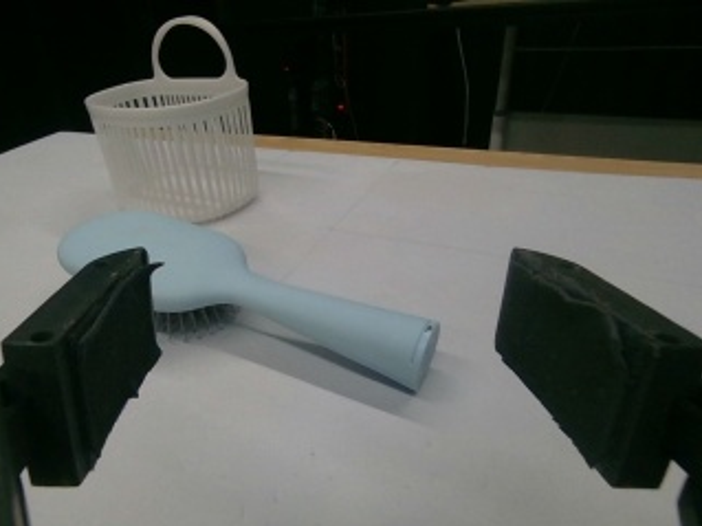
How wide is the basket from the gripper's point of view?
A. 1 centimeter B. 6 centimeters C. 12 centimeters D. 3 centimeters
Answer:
C. 12 centimeters
